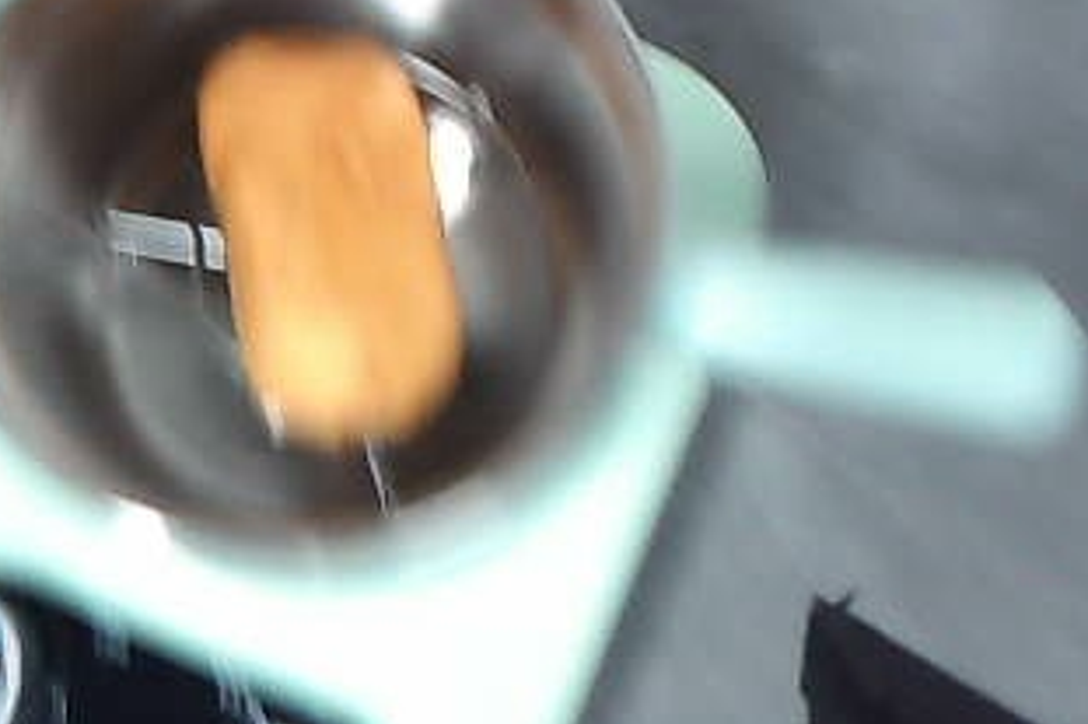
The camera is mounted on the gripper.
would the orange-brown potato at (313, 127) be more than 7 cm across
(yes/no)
No.

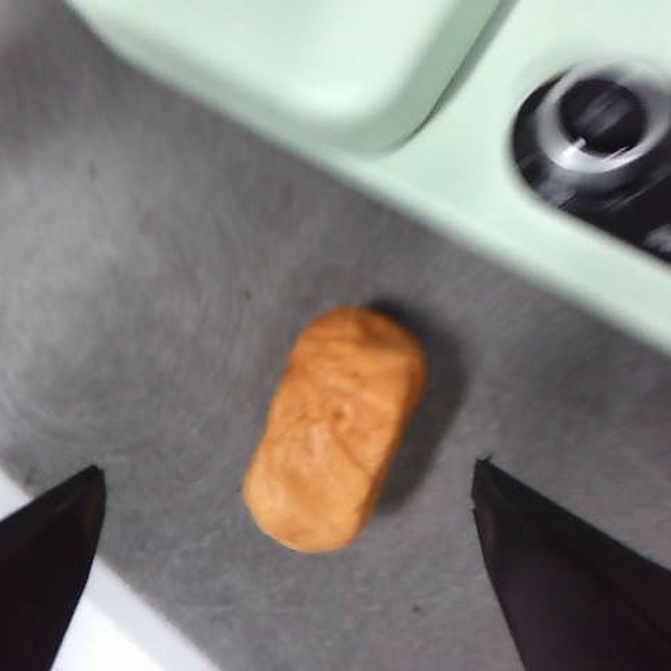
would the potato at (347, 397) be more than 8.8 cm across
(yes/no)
No.

